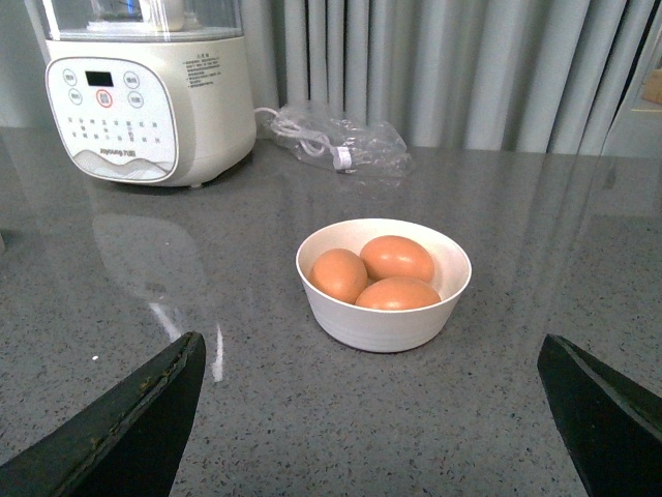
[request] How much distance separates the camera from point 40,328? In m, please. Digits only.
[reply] 0.29
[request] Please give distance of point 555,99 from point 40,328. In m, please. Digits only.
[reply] 0.70
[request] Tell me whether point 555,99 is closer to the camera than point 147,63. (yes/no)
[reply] No
